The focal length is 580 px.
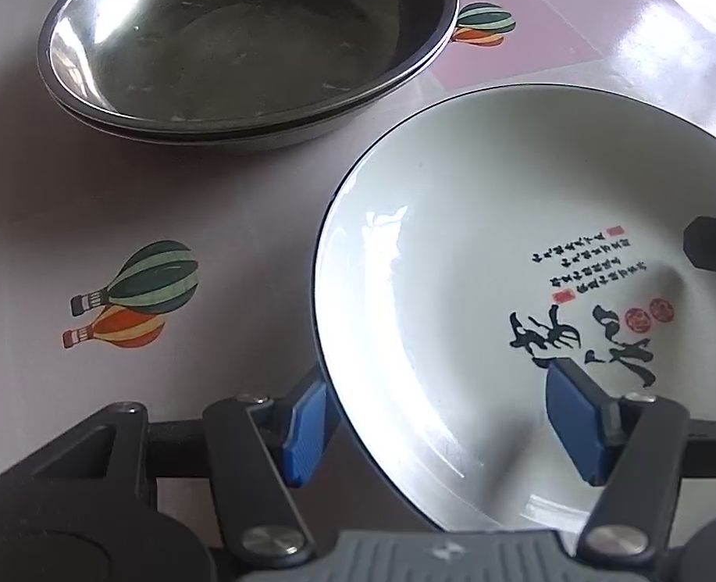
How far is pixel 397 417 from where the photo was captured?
0.155 m

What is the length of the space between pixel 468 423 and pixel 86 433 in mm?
108

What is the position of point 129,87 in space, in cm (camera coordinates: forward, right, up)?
(25.1, -11.2, 9.3)

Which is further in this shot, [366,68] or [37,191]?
[366,68]

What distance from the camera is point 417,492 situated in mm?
133

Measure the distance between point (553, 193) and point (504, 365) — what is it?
70 mm

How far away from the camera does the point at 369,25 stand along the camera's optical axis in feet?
0.905

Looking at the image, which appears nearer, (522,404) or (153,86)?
(522,404)

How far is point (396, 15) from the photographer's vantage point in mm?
264

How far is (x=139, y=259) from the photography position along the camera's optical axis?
21.1cm

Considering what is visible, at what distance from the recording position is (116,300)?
0.662ft

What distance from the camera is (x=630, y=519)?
2.46 inches

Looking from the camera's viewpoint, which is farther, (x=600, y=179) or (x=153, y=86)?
(x=153, y=86)

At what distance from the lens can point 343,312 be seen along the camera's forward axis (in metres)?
0.163

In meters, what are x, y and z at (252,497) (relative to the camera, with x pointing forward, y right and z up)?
(0.074, -0.015, -0.028)

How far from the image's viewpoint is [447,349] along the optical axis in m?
0.176

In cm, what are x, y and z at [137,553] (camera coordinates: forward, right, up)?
(6.0, -2.7, -3.1)

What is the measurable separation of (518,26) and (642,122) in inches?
5.06

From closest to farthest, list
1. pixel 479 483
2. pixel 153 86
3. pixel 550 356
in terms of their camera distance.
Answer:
1. pixel 479 483
2. pixel 550 356
3. pixel 153 86

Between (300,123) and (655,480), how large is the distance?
6.35 inches

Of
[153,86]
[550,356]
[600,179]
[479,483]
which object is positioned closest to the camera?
[479,483]

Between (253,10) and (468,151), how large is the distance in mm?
162

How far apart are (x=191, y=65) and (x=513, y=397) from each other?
21.1 cm
